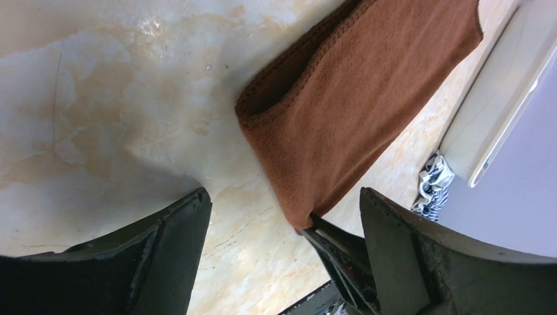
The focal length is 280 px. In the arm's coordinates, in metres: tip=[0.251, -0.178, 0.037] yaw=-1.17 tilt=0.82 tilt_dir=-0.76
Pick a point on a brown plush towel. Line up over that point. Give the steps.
Brown plush towel: at (330, 103)
Going straight down, the gripper lands at: (246, 169)
Offset right in the image: about 0.059 m
Offset up in the image: about 0.029 m
Image right, in the arm's axes = (cos(yaw), sin(yaw)) = (cos(-1.17), sin(-1.17)) = (0.390, -0.921)
Image up, in the arm's axes = (-sin(yaw), cos(yaw)) = (0.921, 0.390)
Move = offset right * image right + offset up * image up = 0.059 * (0.390, -0.921) + 0.029 * (0.921, 0.390) = (0.050, -0.043) m
New position = tip + move = (0.251, -0.178) + (0.050, -0.043) = (0.301, -0.221) m
Distance to move = sqrt(0.050^2 + (-0.043)^2) = 0.066 m
Already lined up (within 0.02 m)? 0.066 >= 0.02, so no
